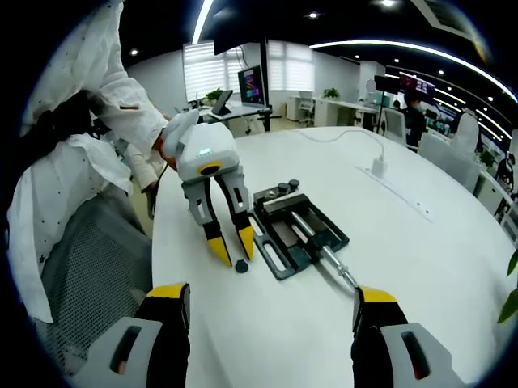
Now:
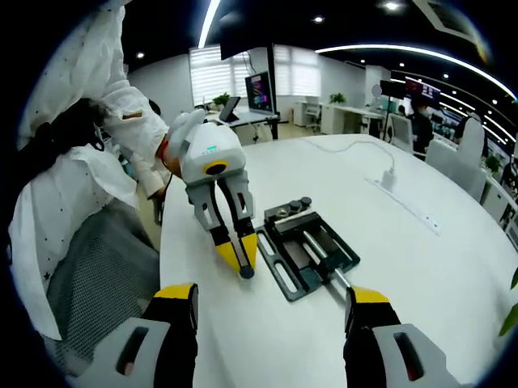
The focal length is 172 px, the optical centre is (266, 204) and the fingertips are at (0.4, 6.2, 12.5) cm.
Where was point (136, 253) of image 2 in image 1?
[129, 239]
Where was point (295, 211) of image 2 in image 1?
[284, 193]
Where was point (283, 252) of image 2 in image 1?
[272, 232]
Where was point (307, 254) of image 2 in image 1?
[295, 234]
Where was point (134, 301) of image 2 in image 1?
[127, 287]
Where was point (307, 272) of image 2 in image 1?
[295, 250]
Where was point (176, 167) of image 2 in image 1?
[173, 163]
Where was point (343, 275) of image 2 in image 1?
[333, 253]
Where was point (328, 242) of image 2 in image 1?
[316, 222]
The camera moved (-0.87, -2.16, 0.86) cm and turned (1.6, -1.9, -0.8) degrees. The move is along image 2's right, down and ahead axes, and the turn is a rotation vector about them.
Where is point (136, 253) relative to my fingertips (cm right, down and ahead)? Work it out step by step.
Same point in image 1: (129, 239)
Lens distortion: too large to triangulate
Estimated depth ≈ 23.1 cm
Right of the camera ≈ -22.9 cm
Down from the camera ≈ 8.7 cm
From the fingertips = (right, down, depth) - fingertips = (-22.9, 8.7, 23.1) - (0.4, 6.2, 12.5) = (-23.3, 2.5, 10.6) cm
Between the fingers? no
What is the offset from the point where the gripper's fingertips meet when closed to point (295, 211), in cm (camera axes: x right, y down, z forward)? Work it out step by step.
Same point in image 1: (284, 193)
Lens distortion: small
With the camera's turn undone = (284, 193) rotated by (-1.6, 1.9, 0.8) degrees = (290, 198)
Parallax in y = 198 - 211 = -13 px
Pixels from centre = 198 - 204 = -6 px
Depth = (focal length * move down - pixels from centre * move ahead) / parallax = (172 * (-2.16) - (-6) * 0.86) / (-13) = (-371.52 - (-5.16)) / (-13) = -366.36 / (-13) = 28.2 cm
Right of the camera ≈ 4.9 cm
Down from the camera ≈ 1.2 cm
From the fingertips = (right, down, depth) - fingertips = (4.9, 1.2, 28.2) - (0.4, 6.2, 12.5) = (4.5, -5.0, 15.7) cm
Between the fingers? no
